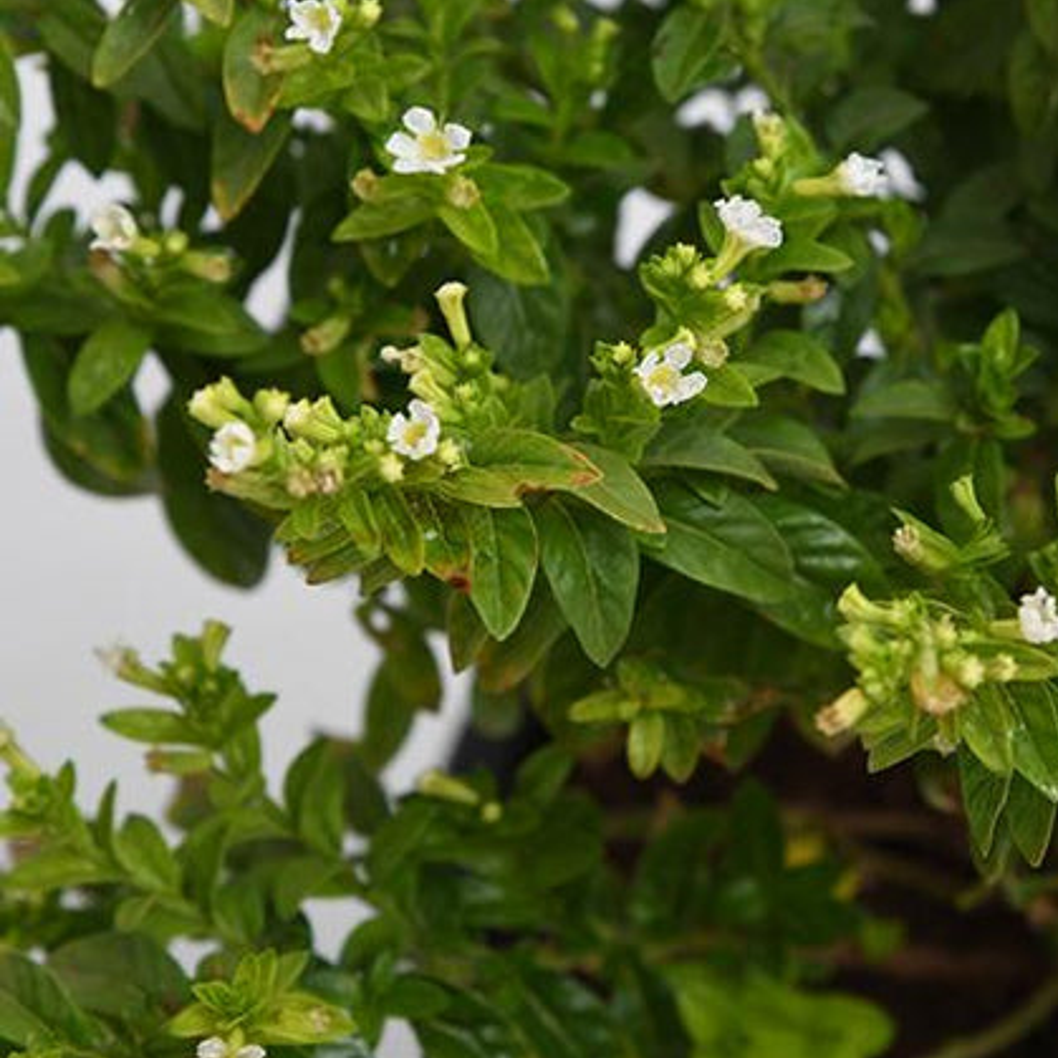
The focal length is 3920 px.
<question>Distance, the plant stem located at x=975, y=1044 to the green leaf located at x=589, y=576? [cm]</question>
<answer>22.3 cm</answer>
<question>Distance, the spot at x=344, y=54 to the spot at x=773, y=885? [cm]</question>
<answer>18.7 cm</answer>
<question>Distance, the spot at x=415, y=147 to the spot at x=493, y=829? [cm]</question>
<answer>12.9 cm</answer>
<question>What's the camera depth reading for the plant stem located at x=975, y=1044? [cm]</question>
<answer>71.5 cm</answer>
<question>What is the depth value of the green leaf located at x=589, y=576? [cm]</question>
<answer>52.3 cm</answer>
<question>Tell me how far into the scene the spot at x=415, y=147 sits, measured from the camera. [cm]</question>
<answer>52.8 cm</answer>
<question>Find the distance between the spot at x=344, y=54 and the camera. [cm]</question>
<answer>53.7 cm</answer>
